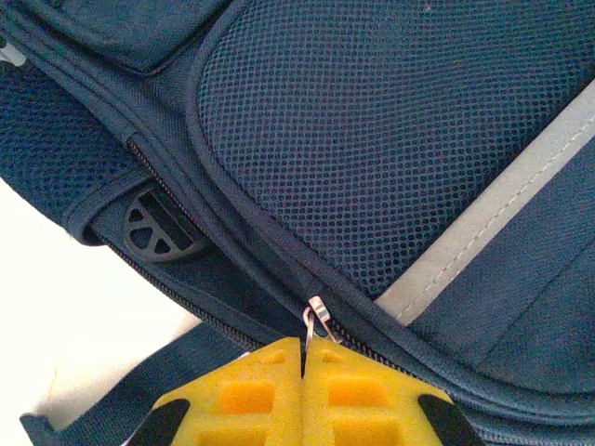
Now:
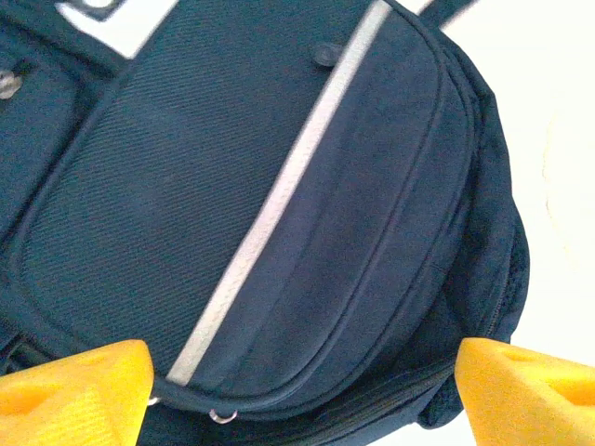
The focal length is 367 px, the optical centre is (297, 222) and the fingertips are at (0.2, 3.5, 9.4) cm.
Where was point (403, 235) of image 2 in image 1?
out of view
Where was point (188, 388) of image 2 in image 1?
[409, 334]
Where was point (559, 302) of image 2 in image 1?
out of view
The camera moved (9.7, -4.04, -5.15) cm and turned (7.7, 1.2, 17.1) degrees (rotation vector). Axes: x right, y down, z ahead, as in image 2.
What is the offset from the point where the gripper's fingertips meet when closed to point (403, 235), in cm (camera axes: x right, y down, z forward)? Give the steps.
Match in image 1: out of view, so can't triangulate
Depth by eye: about 19.7 cm
Right of the camera = (x - centre x) * depth / focal length = (403 - 297) * 19.7 / 367 = 5.7 cm
Down from the camera = (y - centre y) * depth / focal length = (235 - 222) * 19.7 / 367 = 0.7 cm
From the fingertips = (right, down, depth) - fingertips = (5.7, 0.7, 19.7) - (0.2, 3.5, 9.4) = (5.5, -2.8, 10.3) cm
Is that point where the fingertips would close? no
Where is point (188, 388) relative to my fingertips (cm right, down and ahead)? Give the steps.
Match in image 1: (409, 334)
Lens distortion: small
Without the rotation = (409, 334) rotated by (-7.7, -1.2, -17.1) degrees = (442, 350)
Disparity in x = 442 - 188 = 254 px
Pixels from centre = 442 - 297 = 145 px
Depth = (focal length * move right - pixels from centre * move ahead) / disparity = (367 * 9.7 - 145 * (-5.15)) / 254 = (3559.9 - (-746.75)) / 254 = 4306.65 / 254 = 17.0 cm
Right of the camera = (x - centre x) * depth / focal length = (188 - 297) * 17.0 / 367 = -5.0 cm
Down from the camera = (y - centre y) * depth / focal length = (388 - 222) * 17.0 / 367 = 7.7 cm
From the fingertips = (right, down, depth) - fingertips = (-5.0, 7.7, 17.0) - (0.2, 3.5, 9.4) = (-5.2, 4.2, 7.6) cm
Is that point where the fingertips would close? no
